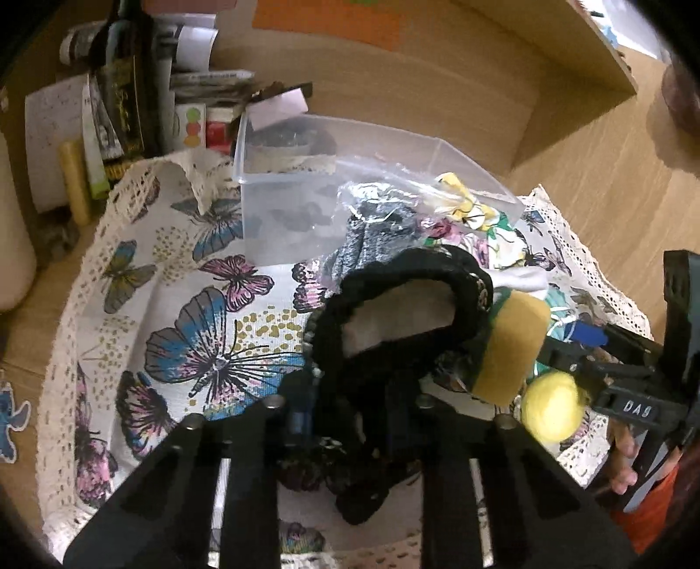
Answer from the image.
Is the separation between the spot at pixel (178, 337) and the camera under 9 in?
Yes
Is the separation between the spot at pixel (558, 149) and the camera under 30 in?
Yes
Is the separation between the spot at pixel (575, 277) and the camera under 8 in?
No
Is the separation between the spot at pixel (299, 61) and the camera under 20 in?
Yes
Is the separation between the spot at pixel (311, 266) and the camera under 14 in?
Yes
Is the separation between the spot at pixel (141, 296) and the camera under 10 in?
Yes
